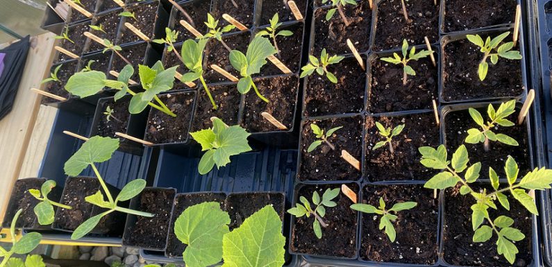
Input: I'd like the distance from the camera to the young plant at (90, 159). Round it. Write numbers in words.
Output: Sixty-nine centimetres.
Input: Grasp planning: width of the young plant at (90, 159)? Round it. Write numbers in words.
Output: Ten centimetres.
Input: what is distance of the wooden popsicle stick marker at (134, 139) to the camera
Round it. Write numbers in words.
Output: Seventy-six centimetres.
